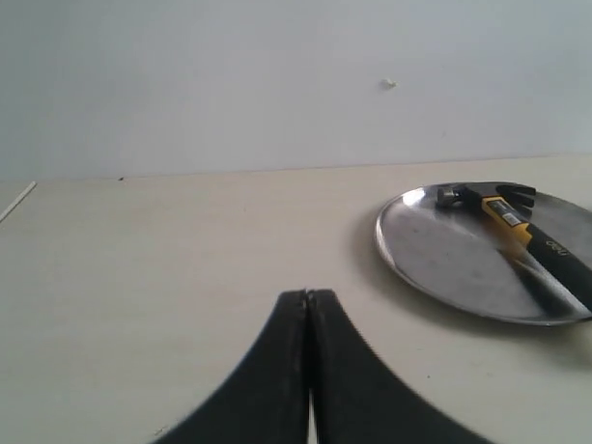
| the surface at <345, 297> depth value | 456 mm. |
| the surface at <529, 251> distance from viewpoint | 474 mm. |
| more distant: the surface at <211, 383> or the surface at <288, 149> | The surface at <288, 149>. |
